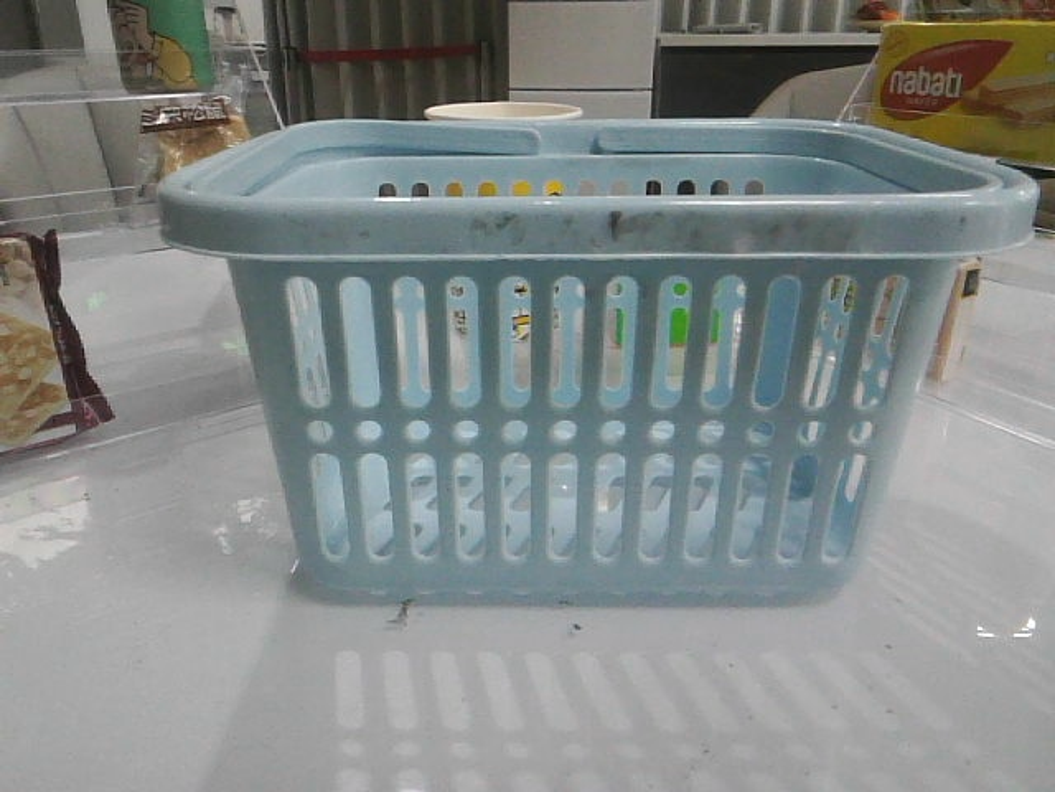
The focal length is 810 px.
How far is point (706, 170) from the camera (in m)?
0.46
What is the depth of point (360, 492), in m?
0.33
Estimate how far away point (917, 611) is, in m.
0.35
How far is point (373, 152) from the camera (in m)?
0.46
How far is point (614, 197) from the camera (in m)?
0.26
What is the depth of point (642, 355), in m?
0.30
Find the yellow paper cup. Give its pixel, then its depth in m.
(465, 111), 0.669 m
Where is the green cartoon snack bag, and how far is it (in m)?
(160, 45), 0.587 m
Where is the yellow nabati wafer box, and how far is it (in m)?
(986, 86), 0.586 m
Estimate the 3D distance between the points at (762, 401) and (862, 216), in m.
0.08
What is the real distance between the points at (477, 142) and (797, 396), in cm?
24.8
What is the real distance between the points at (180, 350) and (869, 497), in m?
0.52
